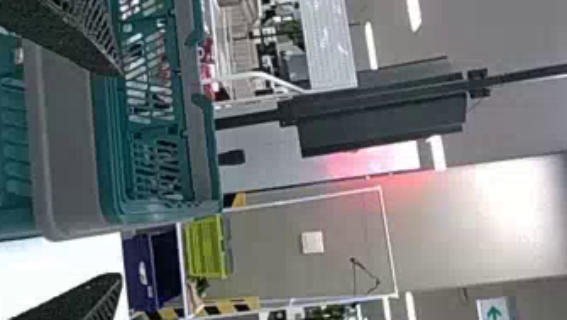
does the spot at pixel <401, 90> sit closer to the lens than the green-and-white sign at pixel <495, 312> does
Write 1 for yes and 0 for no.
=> 1
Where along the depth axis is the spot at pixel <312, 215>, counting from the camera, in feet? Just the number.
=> 7.3
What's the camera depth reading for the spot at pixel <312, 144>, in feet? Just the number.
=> 5.3
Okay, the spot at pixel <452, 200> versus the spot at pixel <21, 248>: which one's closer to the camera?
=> spot at pixel <21, 248>
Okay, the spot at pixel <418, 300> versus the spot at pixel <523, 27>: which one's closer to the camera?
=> spot at pixel <523, 27>
